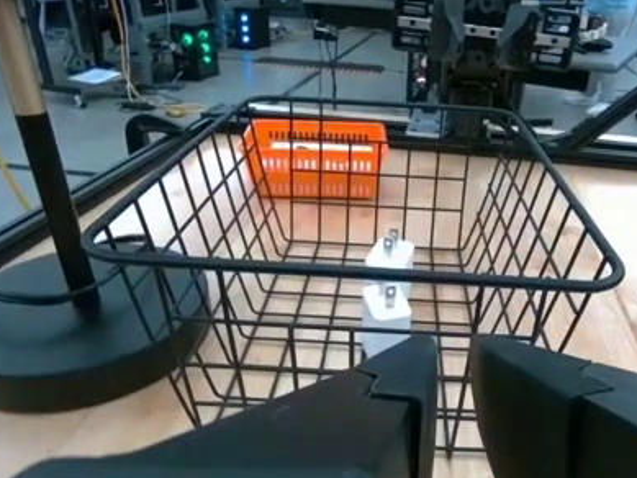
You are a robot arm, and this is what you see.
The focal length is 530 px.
Estimate how far the spot at pixel <636, 349> lies from the spot at pixel <423, 30> in the physical scene. (Unit: meters) Return JSON.

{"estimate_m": 0.370}

How far is the spot at pixel <529, 457> from me, looking through this camera (meters)? Return JSON.

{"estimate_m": 0.065}

Work out how far the spot at pixel <370, 149> is from the camera's viewpoint. (Unit: meters) Return JSON.

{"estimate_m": 0.546}

Distance of the spot at pixel <4, 202> from the lens (meters)? Return JSON.

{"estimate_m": 2.822}

Nearer to camera: the spot at pixel <487, 4>, or the spot at pixel <636, 349>? Return JSON.

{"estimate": "spot at pixel <636, 349>"}

